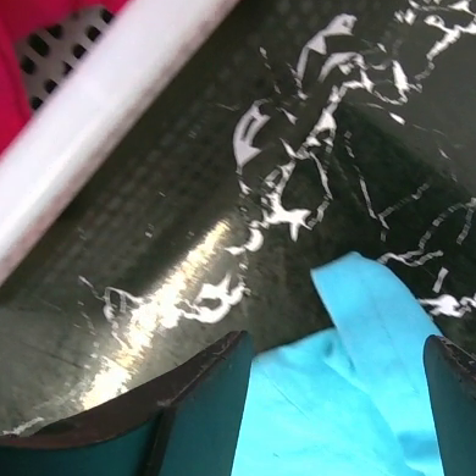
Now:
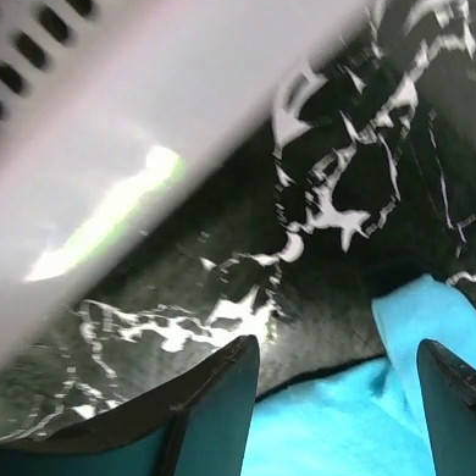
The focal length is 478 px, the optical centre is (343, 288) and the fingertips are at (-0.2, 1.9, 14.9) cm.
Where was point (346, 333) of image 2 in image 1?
[301, 308]
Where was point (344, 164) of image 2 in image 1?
[287, 175]
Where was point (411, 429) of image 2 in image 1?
[363, 390]
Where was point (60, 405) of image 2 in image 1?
[87, 375]
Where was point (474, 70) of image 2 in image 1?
[373, 101]
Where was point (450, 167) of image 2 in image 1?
[367, 172]
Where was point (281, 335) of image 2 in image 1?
[251, 311]
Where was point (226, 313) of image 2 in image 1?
[208, 294]
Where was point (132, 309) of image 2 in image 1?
[140, 293]
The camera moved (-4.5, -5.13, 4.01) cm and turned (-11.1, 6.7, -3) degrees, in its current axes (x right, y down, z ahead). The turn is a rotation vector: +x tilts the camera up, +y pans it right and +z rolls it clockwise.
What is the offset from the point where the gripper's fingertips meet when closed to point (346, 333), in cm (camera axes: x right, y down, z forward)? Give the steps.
Match in image 1: (301, 308)
Lens distortion: small
With the camera's turn undone = (301, 308) rotated by (11.1, -6.7, 3) degrees = (244, 210)
Disparity in y = 210 - 333 = -123 px
Pixels from centre = 210 - 288 = -78 px
Depth = (focal length * move down - pixels from centre * move ahead) / disparity = (478 * (-5.13) - (-78) * 4.01) / (-123) = (-2452.14 - (-312.78)) / (-123) = -2139.36 / (-123) = 17.4 cm
Right of the camera = (x - centre x) * depth / focal length = (346 - 343) * 17.4 / 478 = 0.1 cm
Down from the camera = (y - centre y) * depth / focal length = (333 - 288) * 17.4 / 478 = 1.6 cm
From the fingertips = (right, down, depth) - fingertips = (0.1, 1.6, 17.4) - (-0.2, 1.9, 14.9) = (0.3, -0.3, 2.5) cm
Between the fingers? no
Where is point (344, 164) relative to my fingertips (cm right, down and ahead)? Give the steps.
Match in image 1: (287, 175)
Lens distortion: small
With the camera's turn undone = (287, 175) rotated by (11.1, -6.7, 3) degrees = (232, 63)
Disparity in x = 232 - 344 = -112 px
Pixels from centre = 232 - 343 = -111 px
Depth = (focal length * move right - pixels from centre * move ahead) / disparity = (478 * (-4.5) - (-111) * 4.01) / (-112) = (-2151 - (-445.11)) / (-112) = -1705.89 / (-112) = 15.2 cm
Right of the camera = (x - centre x) * depth / focal length = (344 - 343) * 15.2 / 478 = 0.0 cm
Down from the camera = (y - centre y) * depth / focal length = (164 - 288) * 15.2 / 478 = -3.9 cm
From the fingertips = (right, down, depth) - fingertips = (0.0, -3.9, 15.2) - (-0.2, 1.9, 14.9) = (0.2, -5.8, 0.3) cm
Between the fingers? no
